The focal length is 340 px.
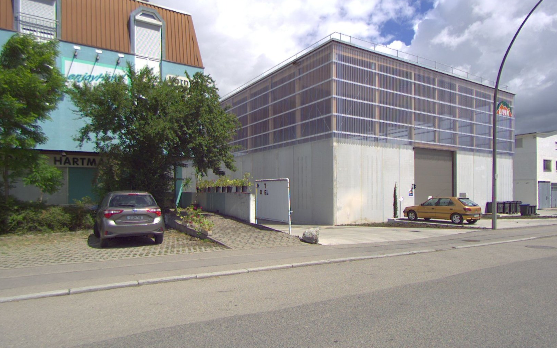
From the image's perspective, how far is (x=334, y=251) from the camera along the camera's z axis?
8.69m

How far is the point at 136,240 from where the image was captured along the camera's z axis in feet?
32.1

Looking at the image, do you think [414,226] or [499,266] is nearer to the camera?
[499,266]

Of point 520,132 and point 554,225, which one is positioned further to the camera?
point 520,132

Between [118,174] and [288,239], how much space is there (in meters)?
7.30

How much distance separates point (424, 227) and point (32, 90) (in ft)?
53.5

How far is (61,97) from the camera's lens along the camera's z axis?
595 inches

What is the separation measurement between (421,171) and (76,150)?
26594 mm

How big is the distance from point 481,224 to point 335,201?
9.78 m

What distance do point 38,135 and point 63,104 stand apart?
161 inches

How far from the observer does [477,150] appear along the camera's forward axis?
3491 centimetres

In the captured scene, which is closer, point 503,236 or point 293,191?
point 503,236

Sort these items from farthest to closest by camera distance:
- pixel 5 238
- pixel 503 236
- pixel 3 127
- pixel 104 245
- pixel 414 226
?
pixel 414 226 > pixel 503 236 > pixel 3 127 > pixel 5 238 > pixel 104 245

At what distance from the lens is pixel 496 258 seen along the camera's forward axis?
8306mm

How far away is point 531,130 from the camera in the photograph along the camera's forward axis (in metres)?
45.1

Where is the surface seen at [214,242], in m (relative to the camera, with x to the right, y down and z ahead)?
(-1.81, 1.84, 9.33)

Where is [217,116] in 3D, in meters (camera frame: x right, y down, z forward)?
(-2.45, -2.20, 13.38)

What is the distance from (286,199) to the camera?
36.9 feet

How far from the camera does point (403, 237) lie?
12126 millimetres

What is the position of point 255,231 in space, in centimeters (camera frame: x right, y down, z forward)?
(-77, 178, 1088)

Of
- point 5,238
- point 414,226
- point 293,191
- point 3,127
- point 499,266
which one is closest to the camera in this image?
point 499,266

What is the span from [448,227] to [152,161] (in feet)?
42.8

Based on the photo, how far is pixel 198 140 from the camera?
12779 millimetres
